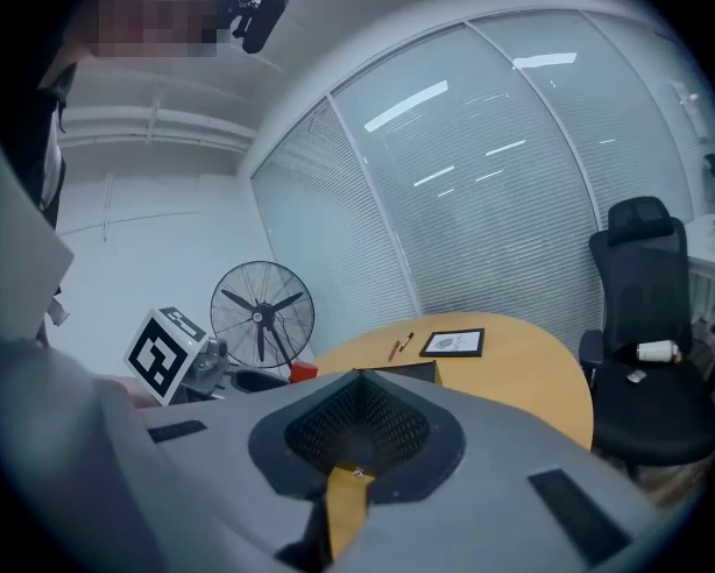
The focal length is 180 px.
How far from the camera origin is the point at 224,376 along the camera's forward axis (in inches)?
6.16

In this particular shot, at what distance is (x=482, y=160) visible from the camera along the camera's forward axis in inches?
24.43

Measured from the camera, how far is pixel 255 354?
1123mm

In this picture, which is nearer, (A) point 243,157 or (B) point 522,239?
(B) point 522,239

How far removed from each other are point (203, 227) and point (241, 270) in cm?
73.1

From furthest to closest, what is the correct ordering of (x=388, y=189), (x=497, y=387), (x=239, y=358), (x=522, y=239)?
(x=239, y=358)
(x=388, y=189)
(x=522, y=239)
(x=497, y=387)

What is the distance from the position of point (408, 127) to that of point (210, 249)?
1740 mm

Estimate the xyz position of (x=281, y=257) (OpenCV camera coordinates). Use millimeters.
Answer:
(-673, -250, 1474)

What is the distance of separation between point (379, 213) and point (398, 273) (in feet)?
1.19

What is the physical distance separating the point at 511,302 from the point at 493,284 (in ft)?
0.46

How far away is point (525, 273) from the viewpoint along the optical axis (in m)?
0.66

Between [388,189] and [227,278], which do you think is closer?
[388,189]

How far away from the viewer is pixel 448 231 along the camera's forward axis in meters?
0.81

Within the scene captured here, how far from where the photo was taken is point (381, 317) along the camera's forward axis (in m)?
1.12

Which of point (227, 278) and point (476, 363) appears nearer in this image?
point (476, 363)

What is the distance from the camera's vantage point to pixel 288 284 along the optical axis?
3.915ft

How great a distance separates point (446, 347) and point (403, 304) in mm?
501

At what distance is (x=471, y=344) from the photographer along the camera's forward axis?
19.12 inches

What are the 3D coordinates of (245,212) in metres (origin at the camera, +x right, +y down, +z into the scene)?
(-1.165, -0.761, 1.569)

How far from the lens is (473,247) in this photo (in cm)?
76.6

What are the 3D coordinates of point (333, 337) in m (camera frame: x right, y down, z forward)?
(-0.193, 0.409, 1.386)

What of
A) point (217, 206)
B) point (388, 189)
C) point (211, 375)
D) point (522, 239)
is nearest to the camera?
point (211, 375)

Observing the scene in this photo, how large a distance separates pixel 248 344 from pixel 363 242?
1.06 m
